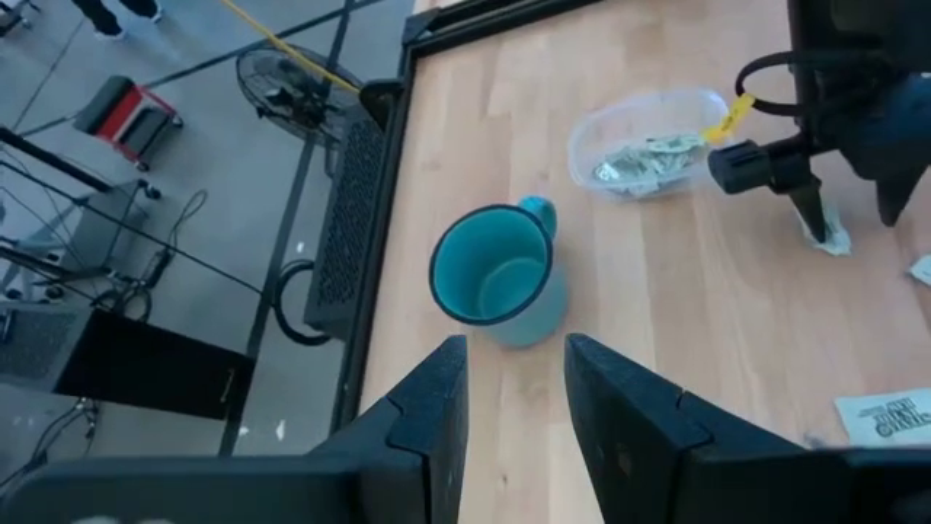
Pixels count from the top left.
Operator: Depth estimate for the teal mug at (498,277), please. In centimeters, please. Format: JSON
Robot: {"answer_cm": 48.8}
